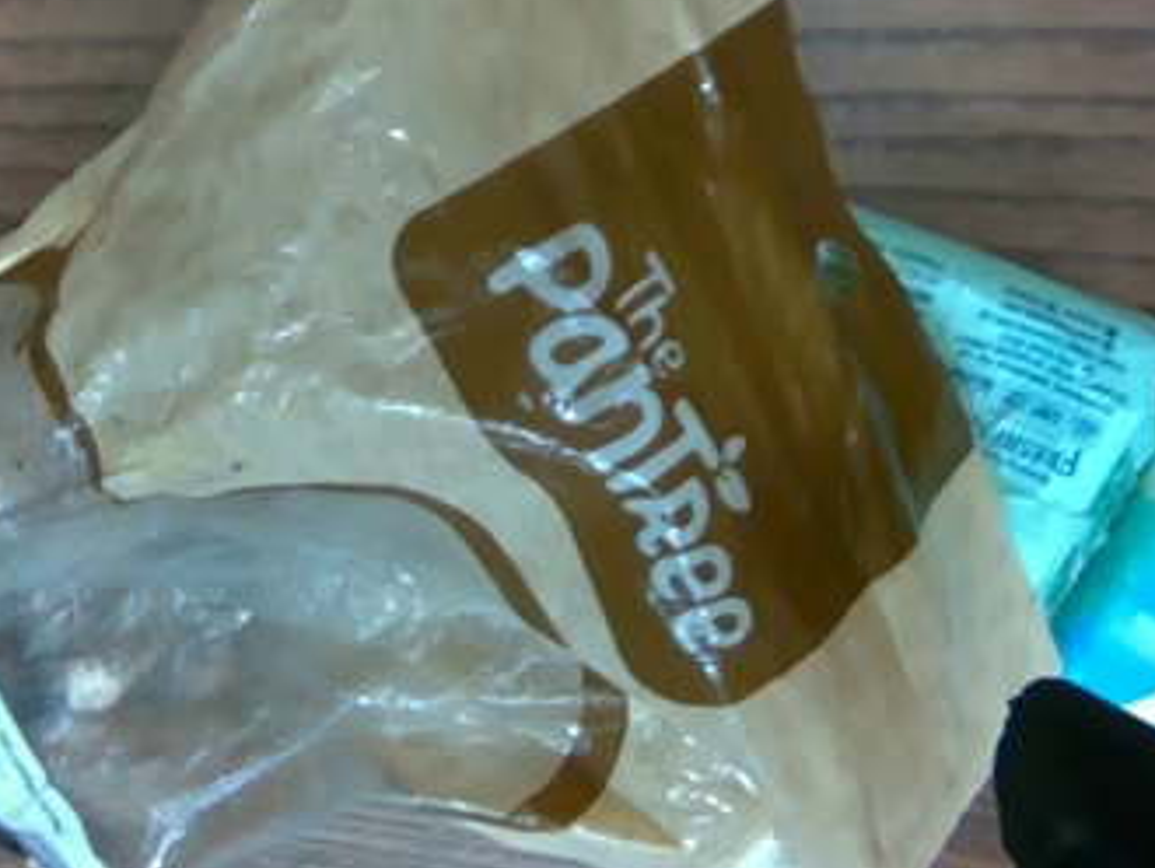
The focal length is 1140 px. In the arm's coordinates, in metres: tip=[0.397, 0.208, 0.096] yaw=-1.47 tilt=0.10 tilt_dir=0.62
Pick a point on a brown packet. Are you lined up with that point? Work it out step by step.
Brown packet: pixel (400, 474)
Where the gripper would land: (474, 489)
Gap right in the image ≈ -0.009 m
Gap up in the image ≈ 0.002 m
Image right, in the arm's axes = (cos(yaw), sin(yaw)) = (cos(-1.47), sin(-1.47)) = (0.101, -0.995)
Image up, in the arm's axes = (-sin(yaw), cos(yaw)) = (0.995, 0.101)
Move = gap right × image right + gap up × image up = -0.009 × (0.101, -0.995) + 0.002 × (0.995, 0.101) = (0.001, 0.009) m
New position = tip + move = (0.397, 0.208) + (0.001, 0.009) = (0.398, 0.217) m
Distance to move = √(0.001² + 0.009²) = 0.009 m
Lined up (within 0.02 m)? 0.009 < 0.02, so yes
